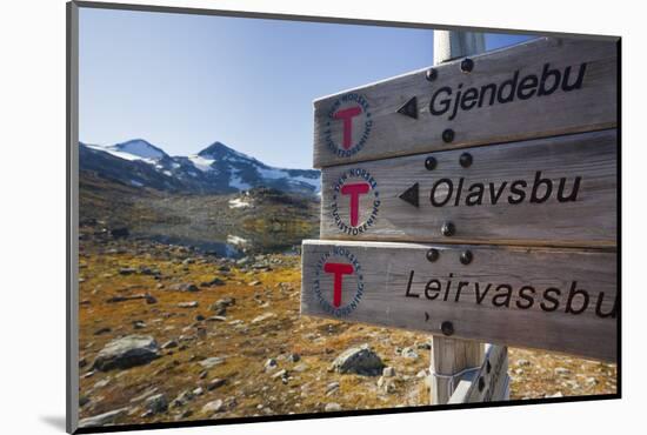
the wooden post real width - 9.1 cm
the wooden sign board at pixel (468,293) / the wooden post at pixel (454,348) distance - 12.4 cm
the wooden signpost at pixel (474,207)_width - 63.2 cm
camera depth of the wooden signpost at pixel (474,207) - 78.4 cm
